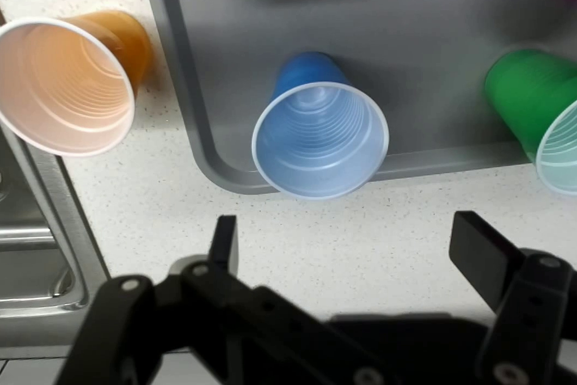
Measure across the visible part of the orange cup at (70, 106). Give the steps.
Real size ≈ 9.2 cm
Edges: (62, 19), (75, 155)
Apparent size = √((75 - 62)² + (155 - 19)²) = 137 px
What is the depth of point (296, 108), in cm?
37.4
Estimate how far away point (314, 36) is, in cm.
34.4
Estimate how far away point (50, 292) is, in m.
0.552
